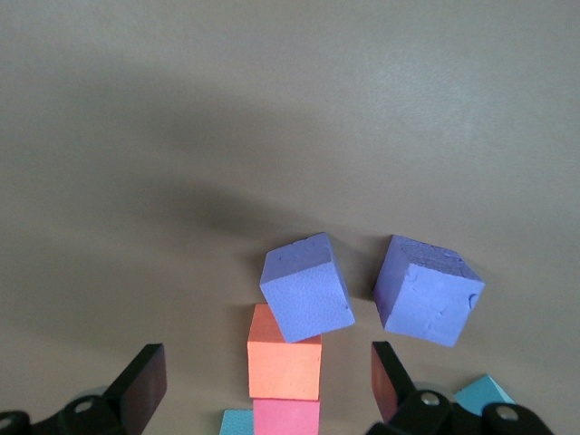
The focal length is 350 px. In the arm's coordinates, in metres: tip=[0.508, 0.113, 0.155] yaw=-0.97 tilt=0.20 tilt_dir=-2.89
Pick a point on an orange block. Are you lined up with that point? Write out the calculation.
Orange block: at (285, 369)
Spot straight below the gripper: (290, 231)
Error right in the image ≈ -0.002 m
Error up in the image ≈ -0.103 m
Image right, in the arm's axes = (cos(yaw), sin(yaw)) = (cos(-0.97), sin(-0.97)) = (0.565, -0.825)
Image up, in the arm's axes = (-sin(yaw), cos(yaw)) = (0.825, 0.565)
Move = error right × image right + error up × image up = -0.002 × (0.565, -0.825) + (-0.103) × (0.825, 0.565) = (-0.086, -0.057) m
Target = tip + move = (0.508, 0.113) + (-0.086, -0.057) = (0.422, 0.056) m
Distance to move = √((-0.086)² + (-0.057)²) = 0.103 m
Lined up (within 0.02 m)? 0.103 ≥ 0.02, so no
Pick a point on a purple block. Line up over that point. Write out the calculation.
Purple block: at (428, 290)
Spot straight below the gripper: (290, 231)
Error right in the image ≈ 0.108 m
Error up in the image ≈ -0.027 m
Image right, in the arm's axes = (cos(yaw), sin(yaw)) = (cos(-0.97), sin(-0.97)) = (0.565, -0.825)
Image up, in the arm's axes = (-sin(yaw), cos(yaw)) = (0.825, 0.565)
Move = error right × image right + error up × image up = 0.108 × (0.565, -0.825) + (-0.027) × (0.825, 0.565) = (0.039, -0.104) m
Target = tip + move = (0.508, 0.113) + (0.039, -0.104) = (0.547, 0.009) m
Distance to move = √(0.039² + (-0.104)²) = 0.111 m
Lined up already (within 0.02 m)? 0.111 ≥ 0.02, so no
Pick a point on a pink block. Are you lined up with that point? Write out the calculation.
Pink block: at (281, 417)
Spot straight below the gripper: (290, 231)
Error right in the image ≈ -0.006 m
Error up in the image ≈ -0.155 m
Image right, in the arm's axes = (cos(yaw), sin(yaw)) = (cos(-0.97), sin(-0.97)) = (0.565, -0.825)
Image up, in the arm's axes = (-sin(yaw), cos(yaw)) = (0.825, 0.565)
Move = error right × image right + error up × image up = -0.006 × (0.565, -0.825) + (-0.155) × (0.825, 0.565) = (-0.131, -0.083) m
Target = tip + move = (0.508, 0.113) + (-0.131, -0.083) = (0.377, 0.030) m
Distance to move = √((-0.131)² + (-0.083)²) = 0.155 m
Lined up (within 0.02 m)? 0.155 ≥ 0.02, so no
